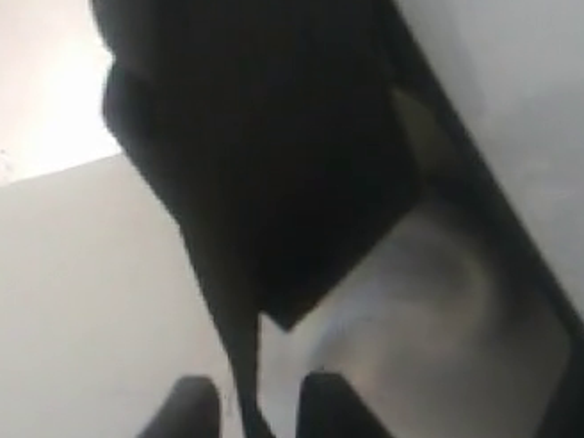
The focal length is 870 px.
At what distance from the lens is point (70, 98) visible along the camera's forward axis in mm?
495

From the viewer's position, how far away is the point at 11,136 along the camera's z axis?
1.450 feet

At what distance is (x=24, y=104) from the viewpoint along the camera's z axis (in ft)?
1.509

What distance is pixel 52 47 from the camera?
500 millimetres

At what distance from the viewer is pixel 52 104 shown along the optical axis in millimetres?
479

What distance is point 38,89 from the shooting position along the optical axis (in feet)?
1.556

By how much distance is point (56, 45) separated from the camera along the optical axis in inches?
19.85
